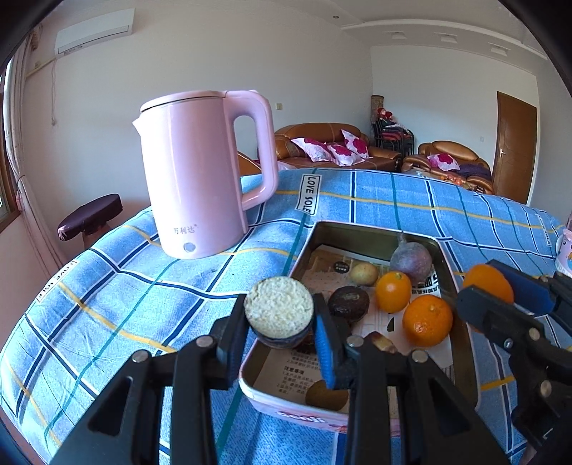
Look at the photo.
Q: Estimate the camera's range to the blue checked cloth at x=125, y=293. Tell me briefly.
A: 22 centimeters.
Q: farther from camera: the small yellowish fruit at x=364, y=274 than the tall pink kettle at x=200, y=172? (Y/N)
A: N
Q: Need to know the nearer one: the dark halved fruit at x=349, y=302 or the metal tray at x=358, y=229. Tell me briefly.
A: the dark halved fruit
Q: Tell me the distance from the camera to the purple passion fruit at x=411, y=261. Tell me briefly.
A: 19 centimeters.
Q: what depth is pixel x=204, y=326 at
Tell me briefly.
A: 18 centimeters, roughly.
